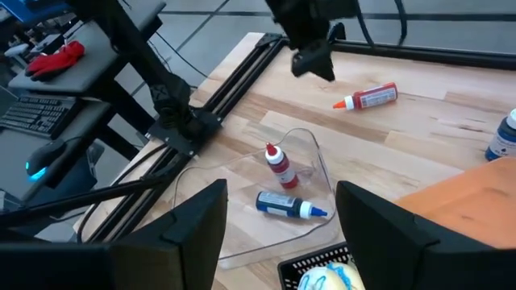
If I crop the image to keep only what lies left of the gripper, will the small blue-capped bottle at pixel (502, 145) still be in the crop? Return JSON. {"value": "no"}
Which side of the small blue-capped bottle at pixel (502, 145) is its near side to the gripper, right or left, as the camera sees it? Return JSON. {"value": "left"}
